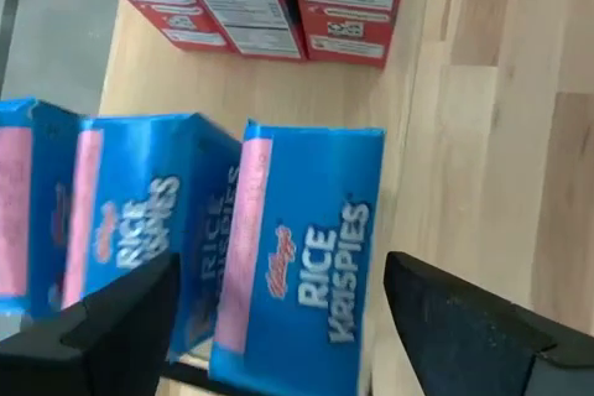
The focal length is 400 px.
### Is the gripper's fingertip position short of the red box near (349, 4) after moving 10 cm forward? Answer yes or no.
No

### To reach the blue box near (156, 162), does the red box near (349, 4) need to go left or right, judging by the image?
left

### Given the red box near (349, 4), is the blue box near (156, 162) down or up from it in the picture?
down

